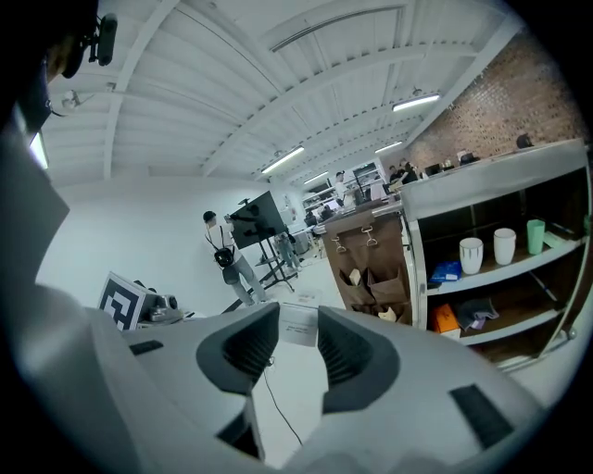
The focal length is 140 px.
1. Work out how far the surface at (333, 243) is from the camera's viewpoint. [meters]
That's 0.46 metres.
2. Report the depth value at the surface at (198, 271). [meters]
Around 2.14 metres.
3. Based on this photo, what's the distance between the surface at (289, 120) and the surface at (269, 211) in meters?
1.76 metres or so.
